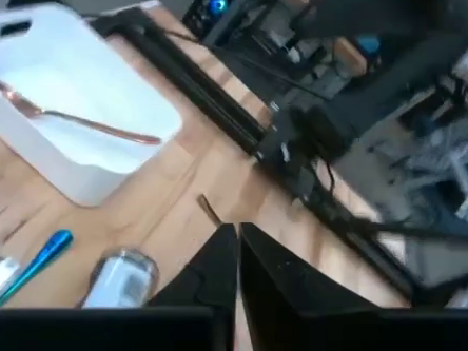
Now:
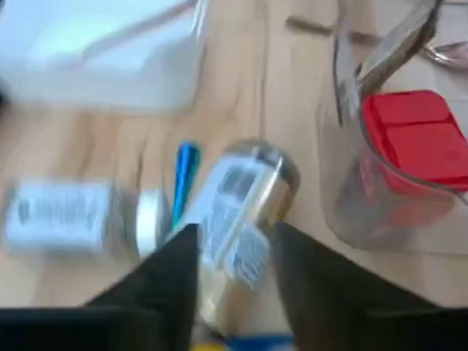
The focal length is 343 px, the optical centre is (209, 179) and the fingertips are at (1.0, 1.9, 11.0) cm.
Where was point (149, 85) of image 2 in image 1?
[73, 175]
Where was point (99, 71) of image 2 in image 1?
[44, 137]
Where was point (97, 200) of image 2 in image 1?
out of view
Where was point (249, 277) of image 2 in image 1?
out of view
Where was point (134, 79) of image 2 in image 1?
[65, 164]
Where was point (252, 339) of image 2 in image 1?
out of view
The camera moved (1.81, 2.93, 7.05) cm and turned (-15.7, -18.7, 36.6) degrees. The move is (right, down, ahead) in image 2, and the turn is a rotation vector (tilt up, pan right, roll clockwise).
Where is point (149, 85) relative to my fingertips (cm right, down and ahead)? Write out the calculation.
Match in image 1: (73, 175)
Lens distortion: small
With the camera's turn undone = (73, 175) rotated by (15.7, 18.7, -36.6) degrees = (178, 133)
Disparity in y = 133 - 85 = 48 px
Pixels from centre = 133 - 179 = -46 px
Depth = (focal length · move down - pixels from centre · move ahead) / disparity = (343 · 2.93 - (-46) · 7.05) / 48 = (1004.99 - (-324.3)) / 48 = 1329.29 / 48 = 27.7 cm
Right of the camera = (x - centre x) · depth / focal length = (149 - 209) · 27.7 / 343 = -4.8 cm
Down from the camera = (y - centre y) · depth / focal length = (85 - 179) · 27.7 / 343 = -7.6 cm
Offset = (right, down, depth) - fingertips = (-4.8, -7.6, 27.7) - (1.0, 1.9, 11.0) = (-5.8, -9.5, 16.7) cm
Would closing now pinch that exact spot? no
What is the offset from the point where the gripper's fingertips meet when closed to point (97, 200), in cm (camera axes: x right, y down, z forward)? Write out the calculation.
Match in image 1: out of view, so can't triangulate
Depth by eye ≈ 21.5 cm
Right of the camera = (x - centre x) · depth / focal length = (97 - 209) · 21.5 / 343 = -7.0 cm
Down from the camera = (y - centre y) · depth / focal length = (200 - 179) · 21.5 / 343 = 1.3 cm
Offset = (right, down, depth) - fingertips = (-7.0, 1.3, 21.5) - (1.0, 1.9, 11.0) = (-8.0, -0.6, 10.5) cm
Would closing now pinch that exact spot? no
